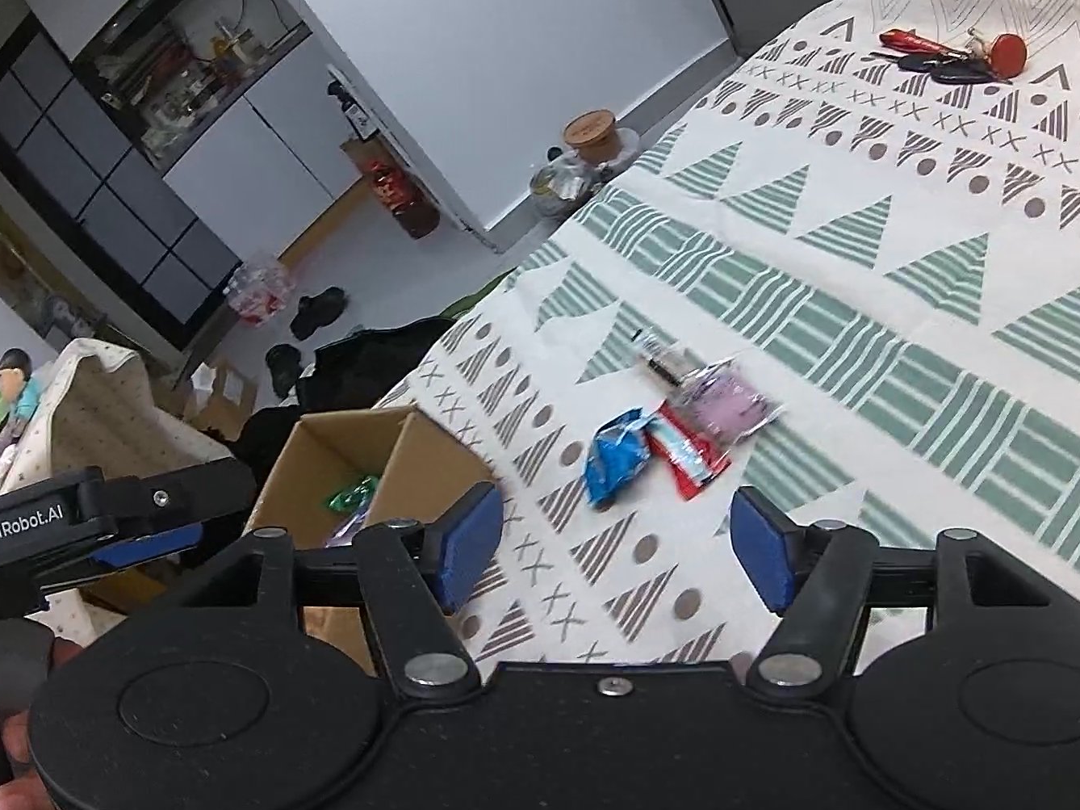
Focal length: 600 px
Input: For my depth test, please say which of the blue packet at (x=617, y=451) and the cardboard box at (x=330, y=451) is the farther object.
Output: cardboard box
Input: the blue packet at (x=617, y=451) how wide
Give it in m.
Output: 0.033
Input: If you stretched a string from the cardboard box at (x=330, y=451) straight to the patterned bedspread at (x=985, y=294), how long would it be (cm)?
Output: 47.7
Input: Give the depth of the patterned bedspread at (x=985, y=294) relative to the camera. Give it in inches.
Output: 11.8
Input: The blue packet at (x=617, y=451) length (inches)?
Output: 2.1
